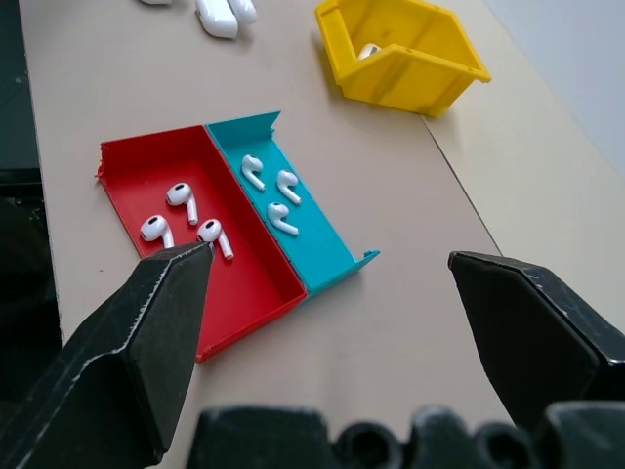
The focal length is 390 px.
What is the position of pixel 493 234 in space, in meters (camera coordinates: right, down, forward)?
(0.196, 0.004, 0.408)

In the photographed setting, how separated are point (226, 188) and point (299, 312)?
4.06 inches

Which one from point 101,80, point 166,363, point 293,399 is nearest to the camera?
point 166,363

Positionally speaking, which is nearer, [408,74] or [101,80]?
[101,80]

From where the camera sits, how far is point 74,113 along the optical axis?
282 mm

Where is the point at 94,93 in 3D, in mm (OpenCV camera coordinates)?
(-165, -107, 298)

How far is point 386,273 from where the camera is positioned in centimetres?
32.2

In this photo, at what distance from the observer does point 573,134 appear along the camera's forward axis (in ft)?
2.086

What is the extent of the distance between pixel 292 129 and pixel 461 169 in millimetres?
210

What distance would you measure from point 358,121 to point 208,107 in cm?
16.1

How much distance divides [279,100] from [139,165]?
0.538 ft

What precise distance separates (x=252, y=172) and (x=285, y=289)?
10.7 centimetres

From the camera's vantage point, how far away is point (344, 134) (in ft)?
1.291

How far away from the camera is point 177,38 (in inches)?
14.47

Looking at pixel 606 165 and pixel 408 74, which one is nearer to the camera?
pixel 408 74

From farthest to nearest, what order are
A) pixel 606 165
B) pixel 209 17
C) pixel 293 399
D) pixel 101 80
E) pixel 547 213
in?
pixel 606 165 → pixel 547 213 → pixel 209 17 → pixel 101 80 → pixel 293 399

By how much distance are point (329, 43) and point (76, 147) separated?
275 mm

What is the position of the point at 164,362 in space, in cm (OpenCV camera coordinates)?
(-2.5, 2.3, 6.8)

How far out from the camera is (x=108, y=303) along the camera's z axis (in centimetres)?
6.5

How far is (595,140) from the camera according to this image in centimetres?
62.4

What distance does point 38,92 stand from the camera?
0.915ft

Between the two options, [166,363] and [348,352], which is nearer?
[166,363]

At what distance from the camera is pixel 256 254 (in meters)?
0.277
